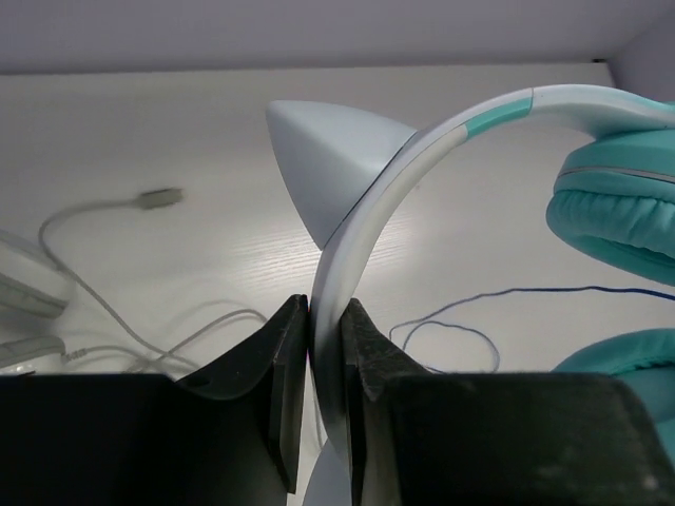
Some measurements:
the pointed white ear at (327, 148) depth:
12.7 centimetres
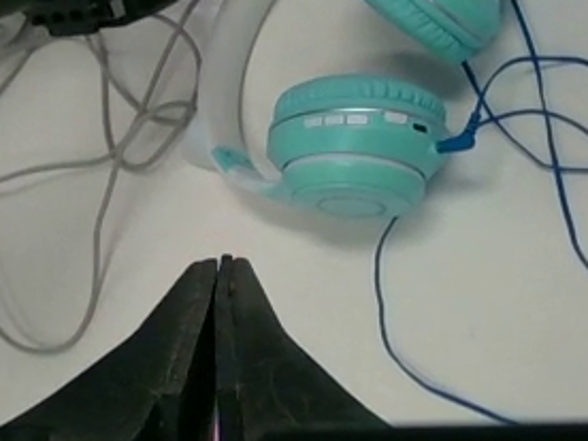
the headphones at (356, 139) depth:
37.2 centimetres
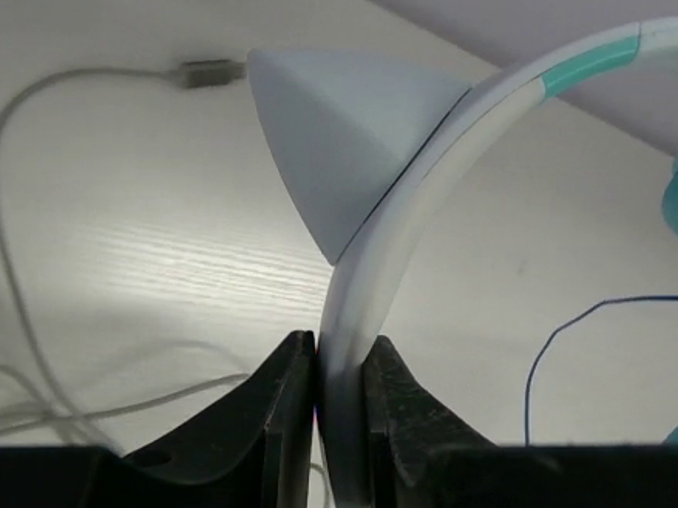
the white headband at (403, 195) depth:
12.3 centimetres
